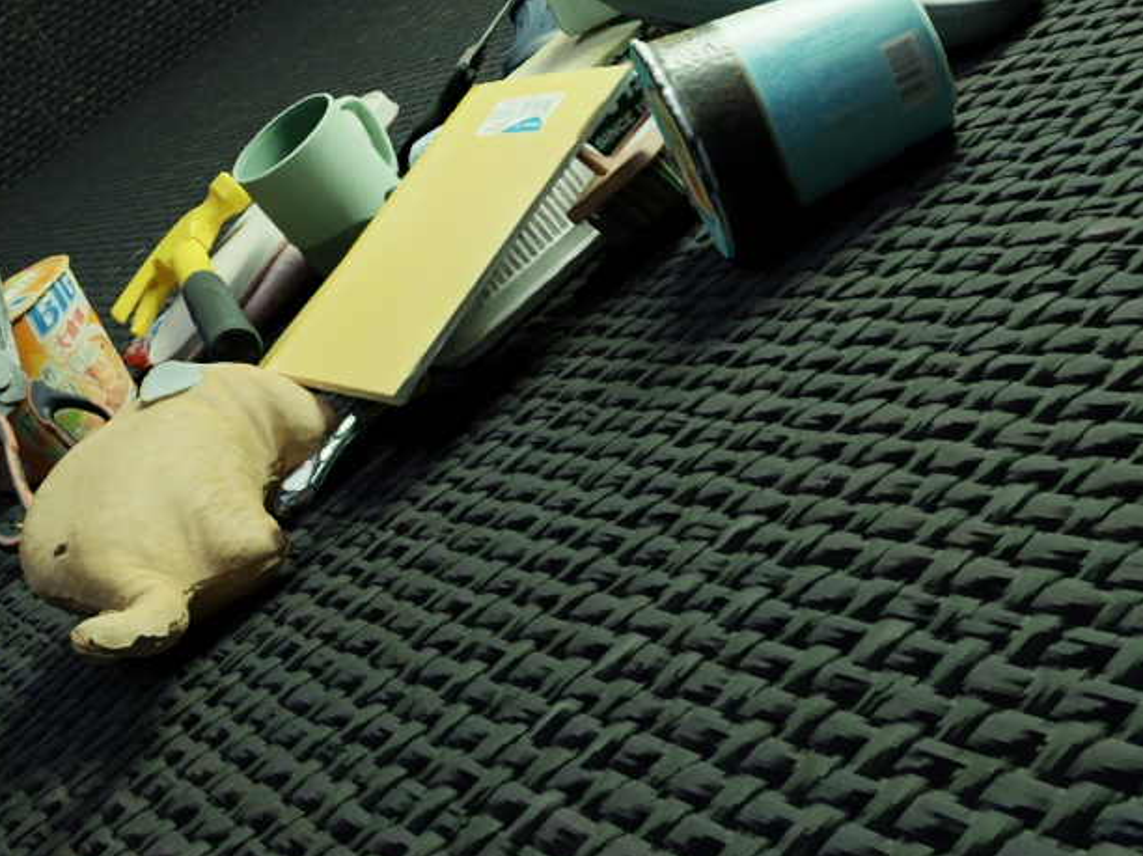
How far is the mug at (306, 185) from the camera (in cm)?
113.5
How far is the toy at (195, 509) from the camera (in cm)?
80.6
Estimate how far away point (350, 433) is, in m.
0.810
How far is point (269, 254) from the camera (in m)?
1.198
